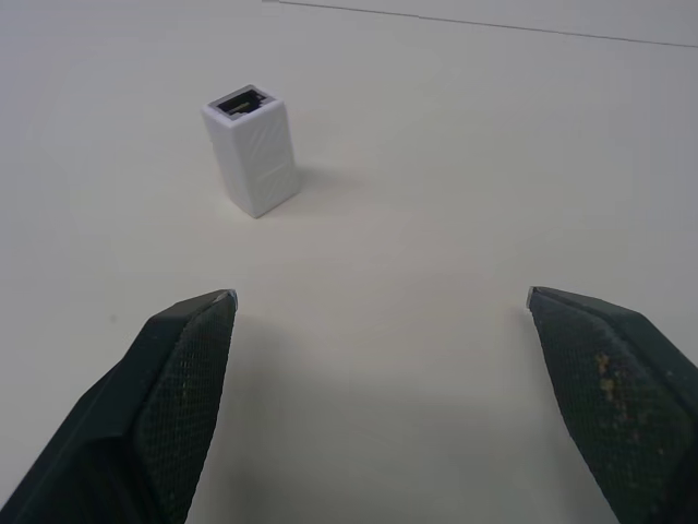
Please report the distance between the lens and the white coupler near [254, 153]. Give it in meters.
Close to 0.125 m.
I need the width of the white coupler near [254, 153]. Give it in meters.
That'd be about 0.024 m.
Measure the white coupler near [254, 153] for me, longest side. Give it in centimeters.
It measures roughly 3.7 cm.
